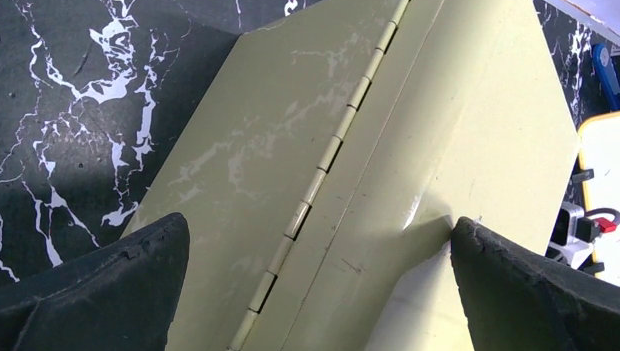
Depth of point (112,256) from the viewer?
approximately 4 inches
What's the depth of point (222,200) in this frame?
approximately 7 inches
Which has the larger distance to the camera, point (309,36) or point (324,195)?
point (309,36)
